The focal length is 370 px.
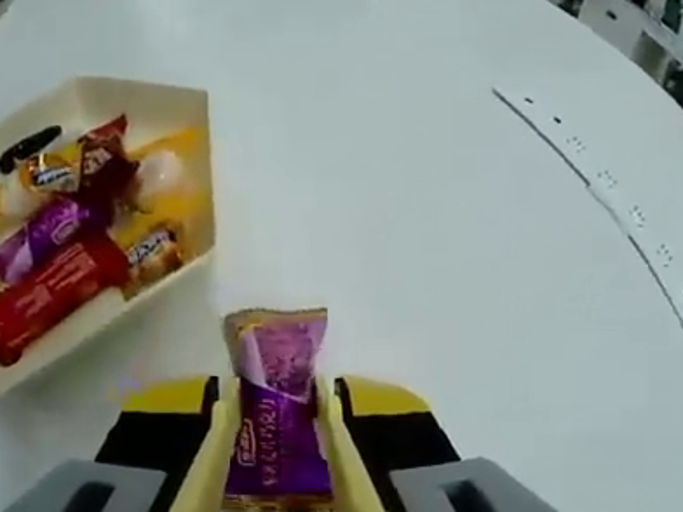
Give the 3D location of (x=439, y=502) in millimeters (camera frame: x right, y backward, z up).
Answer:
(20, -55, -45)

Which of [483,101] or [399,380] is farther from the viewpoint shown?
[483,101]

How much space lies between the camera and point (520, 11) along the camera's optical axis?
0.509 m

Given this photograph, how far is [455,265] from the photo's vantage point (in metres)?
0.190

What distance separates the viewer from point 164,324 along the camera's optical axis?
0.489ft

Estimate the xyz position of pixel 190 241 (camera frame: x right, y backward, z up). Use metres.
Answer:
(-0.066, -0.153, 0.006)

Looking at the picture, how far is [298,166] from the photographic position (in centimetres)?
21.3

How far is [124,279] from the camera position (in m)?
0.144

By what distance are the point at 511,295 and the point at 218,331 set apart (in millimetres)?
149

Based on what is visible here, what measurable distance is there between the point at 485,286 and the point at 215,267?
138 mm

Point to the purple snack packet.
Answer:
(277,410)

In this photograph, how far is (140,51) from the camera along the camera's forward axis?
27.8 cm

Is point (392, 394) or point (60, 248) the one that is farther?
point (60, 248)

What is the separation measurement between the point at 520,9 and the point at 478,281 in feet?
2.065

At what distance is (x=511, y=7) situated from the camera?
50.9cm

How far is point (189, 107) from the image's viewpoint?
0.194 meters

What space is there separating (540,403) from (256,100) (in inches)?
10.38
